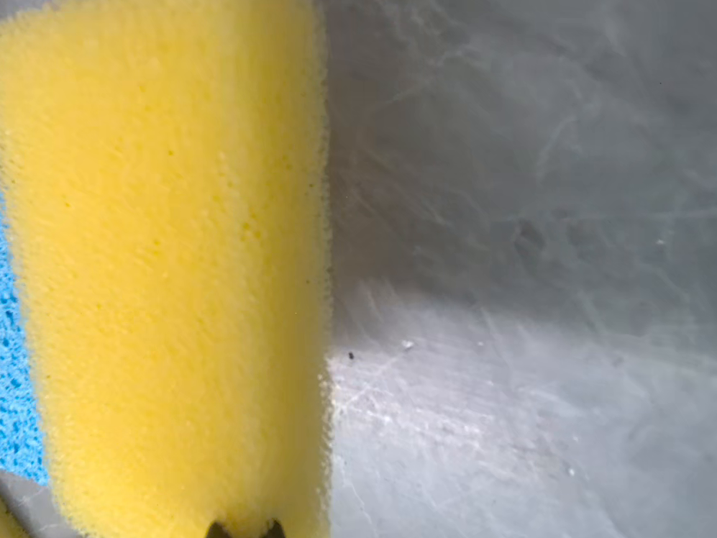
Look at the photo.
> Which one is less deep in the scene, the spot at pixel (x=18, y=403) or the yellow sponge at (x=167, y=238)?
the yellow sponge at (x=167, y=238)
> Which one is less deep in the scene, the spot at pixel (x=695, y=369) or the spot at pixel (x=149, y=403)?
the spot at pixel (x=149, y=403)
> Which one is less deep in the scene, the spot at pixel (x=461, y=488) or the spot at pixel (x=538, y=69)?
the spot at pixel (x=538, y=69)
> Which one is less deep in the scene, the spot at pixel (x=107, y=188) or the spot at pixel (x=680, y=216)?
the spot at pixel (x=107, y=188)
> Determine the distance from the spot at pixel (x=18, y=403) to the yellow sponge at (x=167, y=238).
0.153 metres
